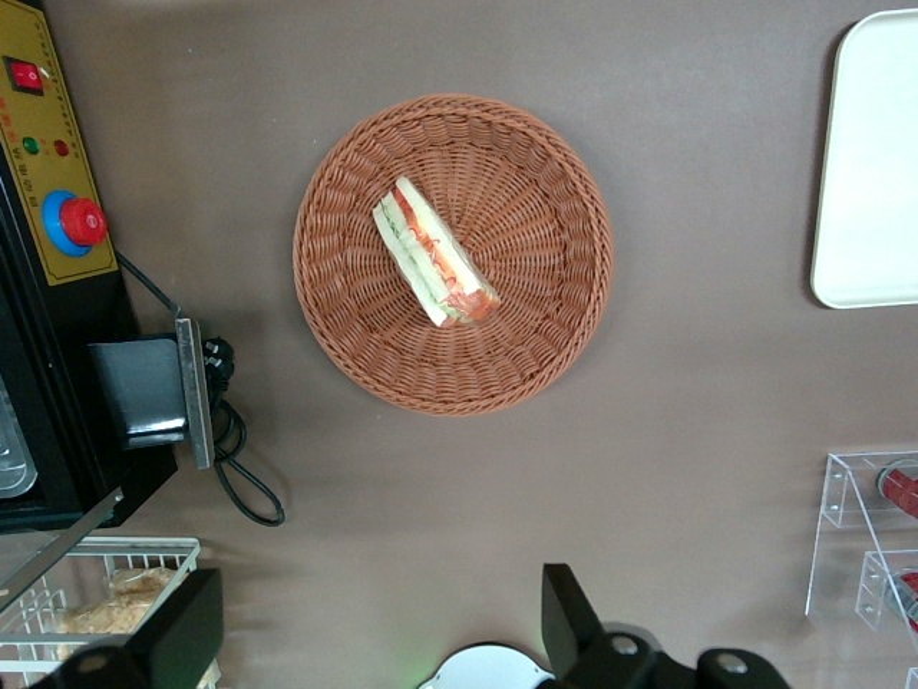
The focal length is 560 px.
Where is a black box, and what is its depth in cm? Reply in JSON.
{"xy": [144, 391], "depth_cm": 54.0}
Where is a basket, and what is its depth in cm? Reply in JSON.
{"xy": [544, 330], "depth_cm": 55.6}
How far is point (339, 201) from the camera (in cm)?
51.8
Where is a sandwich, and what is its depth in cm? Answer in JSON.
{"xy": [433, 257], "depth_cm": 46.1}
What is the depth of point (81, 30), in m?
0.51
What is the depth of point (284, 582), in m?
0.68
